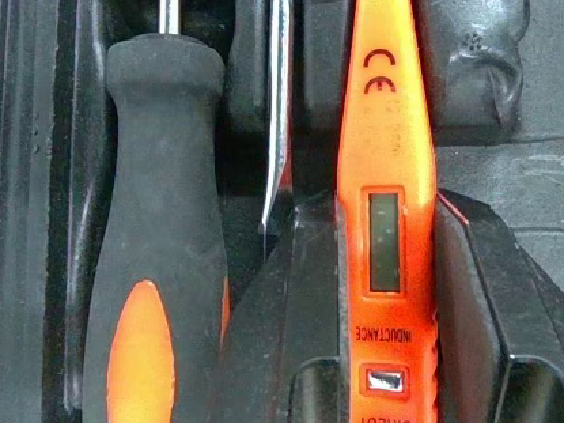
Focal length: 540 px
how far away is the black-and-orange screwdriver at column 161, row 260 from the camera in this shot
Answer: approx. 3.6 inches
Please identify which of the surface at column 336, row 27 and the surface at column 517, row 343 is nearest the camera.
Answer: the surface at column 517, row 343
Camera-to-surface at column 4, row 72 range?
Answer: approx. 4.0 inches
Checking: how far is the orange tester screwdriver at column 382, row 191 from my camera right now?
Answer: approx. 3.3 inches
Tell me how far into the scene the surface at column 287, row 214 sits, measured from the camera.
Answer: approx. 4.0 inches
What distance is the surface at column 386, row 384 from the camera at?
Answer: approx. 3.3 inches
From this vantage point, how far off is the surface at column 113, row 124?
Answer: approx. 4.1 inches
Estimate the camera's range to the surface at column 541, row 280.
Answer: approx. 2.7 inches
